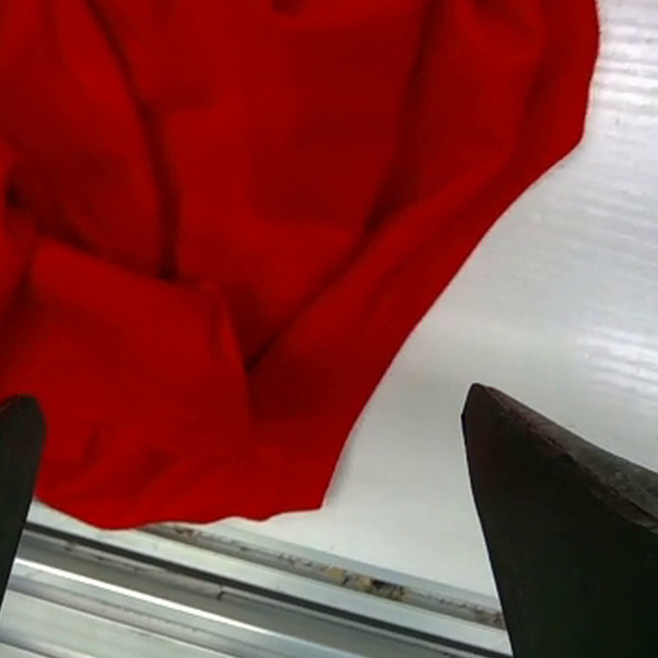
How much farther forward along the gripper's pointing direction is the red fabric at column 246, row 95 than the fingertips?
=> 136 mm.
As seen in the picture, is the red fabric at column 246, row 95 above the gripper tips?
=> Yes.
